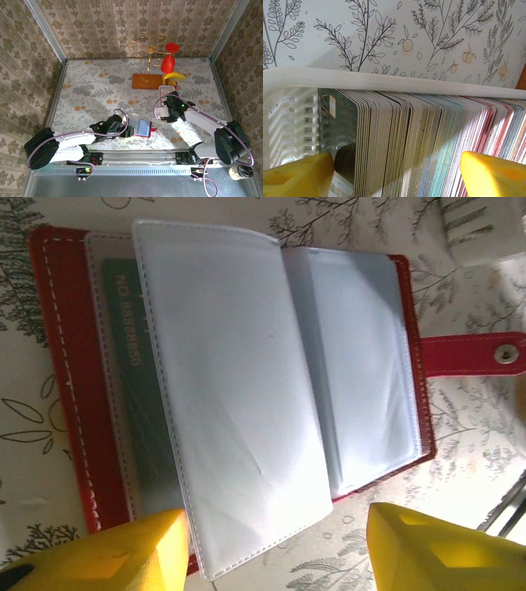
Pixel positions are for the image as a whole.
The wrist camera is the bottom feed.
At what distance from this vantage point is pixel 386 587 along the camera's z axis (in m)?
0.08

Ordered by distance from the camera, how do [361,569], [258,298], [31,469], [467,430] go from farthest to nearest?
[467,430]
[361,569]
[258,298]
[31,469]

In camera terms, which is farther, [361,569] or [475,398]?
[475,398]

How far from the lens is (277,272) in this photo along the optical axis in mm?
122

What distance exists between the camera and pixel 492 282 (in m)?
0.24

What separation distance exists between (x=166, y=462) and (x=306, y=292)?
78 millimetres

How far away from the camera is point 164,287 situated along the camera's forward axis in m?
0.10

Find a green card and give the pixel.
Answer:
(139, 386)

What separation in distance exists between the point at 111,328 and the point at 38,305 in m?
0.02

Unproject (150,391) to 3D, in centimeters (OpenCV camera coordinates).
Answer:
(-3.3, -0.1, 10.5)

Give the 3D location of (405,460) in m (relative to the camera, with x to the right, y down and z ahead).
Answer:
(0.065, 0.031, 0.159)

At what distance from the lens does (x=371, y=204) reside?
0.560 ft

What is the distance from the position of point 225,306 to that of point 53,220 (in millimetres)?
52

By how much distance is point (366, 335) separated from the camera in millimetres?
148

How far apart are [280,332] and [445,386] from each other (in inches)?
5.05

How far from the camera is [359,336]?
0.477 ft

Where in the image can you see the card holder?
(75, 413)

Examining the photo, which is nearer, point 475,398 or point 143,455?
point 143,455

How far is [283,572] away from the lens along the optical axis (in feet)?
0.44
